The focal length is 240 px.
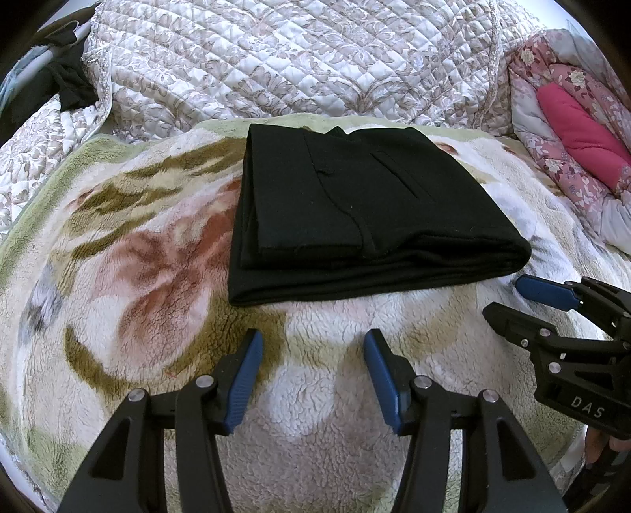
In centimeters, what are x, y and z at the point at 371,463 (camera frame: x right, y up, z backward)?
(2.6, -8.5, -8.0)

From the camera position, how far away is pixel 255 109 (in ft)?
1.088

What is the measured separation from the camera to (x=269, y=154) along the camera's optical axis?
166 millimetres

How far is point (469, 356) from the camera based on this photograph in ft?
0.349

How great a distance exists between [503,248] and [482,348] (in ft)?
0.219

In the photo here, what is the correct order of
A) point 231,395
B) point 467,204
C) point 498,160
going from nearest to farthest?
point 231,395 → point 467,204 → point 498,160

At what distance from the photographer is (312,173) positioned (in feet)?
0.541

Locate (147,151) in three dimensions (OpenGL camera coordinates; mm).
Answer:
(-196, 143, -215)

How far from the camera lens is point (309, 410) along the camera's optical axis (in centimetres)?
9.7

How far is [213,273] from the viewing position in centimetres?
14.5

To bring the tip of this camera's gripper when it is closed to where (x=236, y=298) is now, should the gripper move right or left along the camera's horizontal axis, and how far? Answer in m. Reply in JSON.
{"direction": "left", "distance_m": 0.039}

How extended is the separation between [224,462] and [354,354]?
83mm

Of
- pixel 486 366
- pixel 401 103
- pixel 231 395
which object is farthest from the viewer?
pixel 401 103

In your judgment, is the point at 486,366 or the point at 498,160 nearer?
the point at 486,366

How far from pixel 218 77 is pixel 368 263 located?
1.292 feet

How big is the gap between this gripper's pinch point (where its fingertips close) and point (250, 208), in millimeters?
84

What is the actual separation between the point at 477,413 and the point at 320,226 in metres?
0.106

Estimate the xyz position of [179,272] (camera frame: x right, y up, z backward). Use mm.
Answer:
(-96, -1, -157)

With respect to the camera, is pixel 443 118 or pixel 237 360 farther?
pixel 443 118

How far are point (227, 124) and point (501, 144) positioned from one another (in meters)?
0.465

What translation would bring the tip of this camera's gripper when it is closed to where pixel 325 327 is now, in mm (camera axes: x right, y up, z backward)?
(7, 6, 8)

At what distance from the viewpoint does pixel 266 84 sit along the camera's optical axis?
0.299 metres

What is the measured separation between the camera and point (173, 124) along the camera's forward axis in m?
0.321

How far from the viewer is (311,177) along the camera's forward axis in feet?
0.526

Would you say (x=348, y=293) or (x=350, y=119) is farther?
(x=350, y=119)

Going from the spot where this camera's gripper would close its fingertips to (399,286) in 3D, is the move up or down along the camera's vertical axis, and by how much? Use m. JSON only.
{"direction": "up", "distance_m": 0.026}

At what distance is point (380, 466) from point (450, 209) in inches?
6.23
